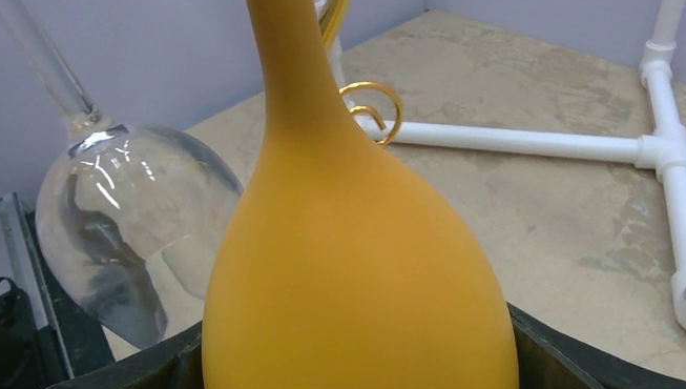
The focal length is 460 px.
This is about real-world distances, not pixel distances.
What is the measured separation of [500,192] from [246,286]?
0.430 metres

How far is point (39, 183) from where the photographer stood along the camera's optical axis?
63.8 cm

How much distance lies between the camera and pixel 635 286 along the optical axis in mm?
359

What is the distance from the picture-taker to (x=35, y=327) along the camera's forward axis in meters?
0.458

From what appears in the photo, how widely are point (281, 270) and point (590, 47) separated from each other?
0.702 metres

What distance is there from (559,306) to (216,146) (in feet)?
1.543

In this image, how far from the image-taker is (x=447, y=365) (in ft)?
0.251

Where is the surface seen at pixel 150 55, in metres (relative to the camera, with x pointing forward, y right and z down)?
(0.644, -0.259, -0.188)

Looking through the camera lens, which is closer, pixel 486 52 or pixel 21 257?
pixel 21 257

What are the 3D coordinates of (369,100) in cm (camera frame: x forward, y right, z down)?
(65.1, 3.8, -13.2)

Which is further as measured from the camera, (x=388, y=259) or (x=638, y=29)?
(x=638, y=29)

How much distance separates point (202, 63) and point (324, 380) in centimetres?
68.2

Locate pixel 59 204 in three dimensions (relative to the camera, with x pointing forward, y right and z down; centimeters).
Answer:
(15.7, -9.3, 0.4)

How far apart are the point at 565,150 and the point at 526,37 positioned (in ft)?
1.030

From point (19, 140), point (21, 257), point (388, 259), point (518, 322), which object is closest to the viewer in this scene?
point (388, 259)

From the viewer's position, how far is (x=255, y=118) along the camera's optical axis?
675 millimetres

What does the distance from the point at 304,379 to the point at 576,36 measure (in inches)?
28.14

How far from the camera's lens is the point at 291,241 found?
0.251 ft

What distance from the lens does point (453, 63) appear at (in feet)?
2.251

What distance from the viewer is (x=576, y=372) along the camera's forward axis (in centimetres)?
7.5

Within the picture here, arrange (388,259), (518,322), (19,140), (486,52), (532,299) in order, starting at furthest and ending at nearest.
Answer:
(486,52) → (19,140) → (532,299) → (518,322) → (388,259)

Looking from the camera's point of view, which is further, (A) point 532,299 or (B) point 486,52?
(B) point 486,52

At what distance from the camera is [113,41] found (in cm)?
61.3
